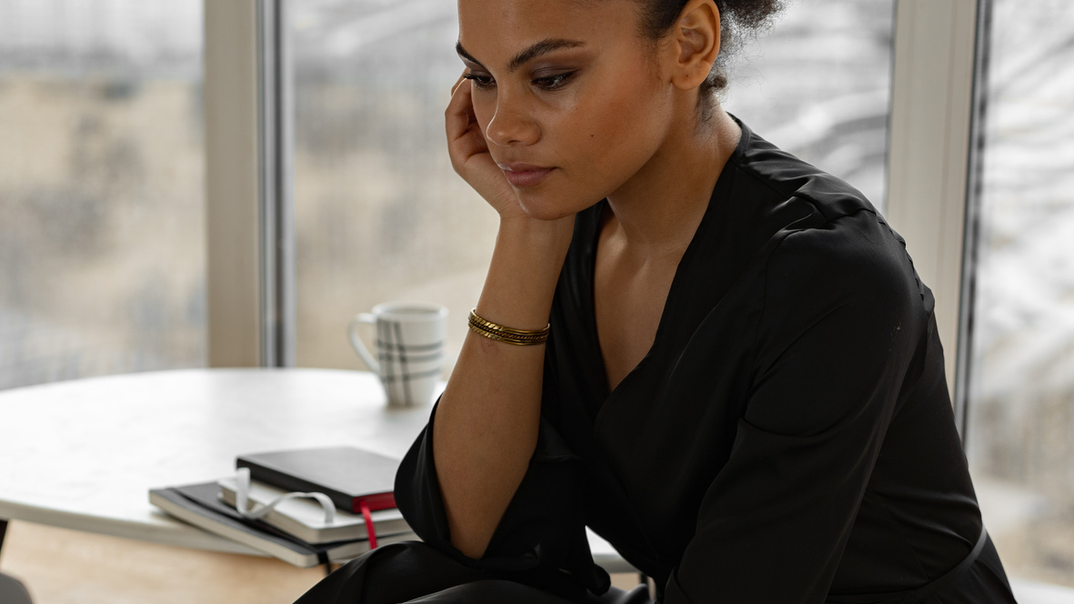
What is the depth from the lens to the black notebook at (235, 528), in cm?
136.1
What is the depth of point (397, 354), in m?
1.91
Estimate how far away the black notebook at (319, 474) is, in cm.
144.5
